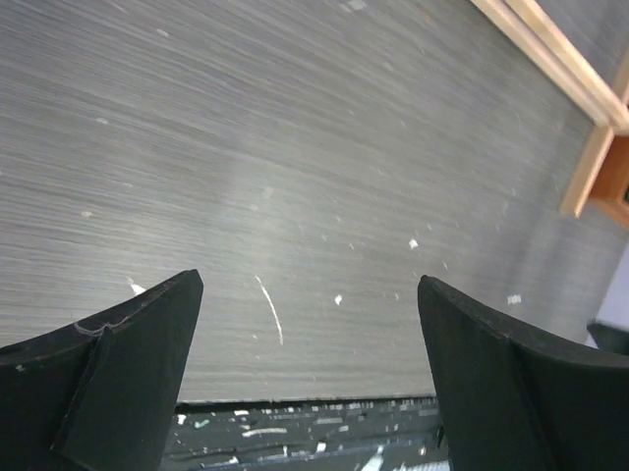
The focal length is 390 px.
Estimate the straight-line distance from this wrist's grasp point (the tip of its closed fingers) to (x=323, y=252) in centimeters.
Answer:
22.4

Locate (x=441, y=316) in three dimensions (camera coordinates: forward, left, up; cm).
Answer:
(12.2, -4.0, -2.5)

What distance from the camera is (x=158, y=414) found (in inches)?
4.28

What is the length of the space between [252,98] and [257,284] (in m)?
0.158

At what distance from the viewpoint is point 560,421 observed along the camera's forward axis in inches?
2.53

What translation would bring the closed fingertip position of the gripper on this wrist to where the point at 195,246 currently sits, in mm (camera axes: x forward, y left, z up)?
(162, 94, 9)

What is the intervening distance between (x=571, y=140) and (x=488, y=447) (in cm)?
56.4

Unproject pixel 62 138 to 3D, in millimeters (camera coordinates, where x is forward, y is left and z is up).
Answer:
(250, 166, 65)

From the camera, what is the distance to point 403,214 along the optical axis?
1.343ft

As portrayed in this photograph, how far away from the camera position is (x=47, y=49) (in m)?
0.235

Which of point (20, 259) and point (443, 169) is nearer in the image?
point (20, 259)

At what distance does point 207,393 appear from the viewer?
352 millimetres

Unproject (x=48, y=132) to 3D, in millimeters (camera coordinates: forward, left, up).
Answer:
(246, 172, 68)

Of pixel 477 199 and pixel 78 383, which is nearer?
pixel 78 383

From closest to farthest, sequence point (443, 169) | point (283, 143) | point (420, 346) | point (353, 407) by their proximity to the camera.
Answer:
point (283, 143) → point (443, 169) → point (353, 407) → point (420, 346)

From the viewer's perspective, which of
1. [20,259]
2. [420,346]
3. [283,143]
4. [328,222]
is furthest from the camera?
[420,346]

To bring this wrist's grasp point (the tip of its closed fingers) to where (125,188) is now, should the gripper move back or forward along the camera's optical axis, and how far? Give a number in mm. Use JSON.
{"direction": "forward", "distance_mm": 127}

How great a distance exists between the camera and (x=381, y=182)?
385 mm

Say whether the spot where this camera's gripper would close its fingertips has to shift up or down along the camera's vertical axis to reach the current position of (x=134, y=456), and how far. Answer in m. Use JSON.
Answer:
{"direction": "down", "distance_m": 0.038}

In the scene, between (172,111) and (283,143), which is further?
(283,143)

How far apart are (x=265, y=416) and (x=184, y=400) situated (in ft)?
0.295

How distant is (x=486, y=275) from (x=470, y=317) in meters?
0.448

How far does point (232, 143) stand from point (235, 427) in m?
0.270

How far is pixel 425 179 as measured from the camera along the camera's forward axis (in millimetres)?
411

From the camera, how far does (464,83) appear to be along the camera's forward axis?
0.403 meters

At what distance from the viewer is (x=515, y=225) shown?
51.0cm

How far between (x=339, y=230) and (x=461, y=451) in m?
0.278
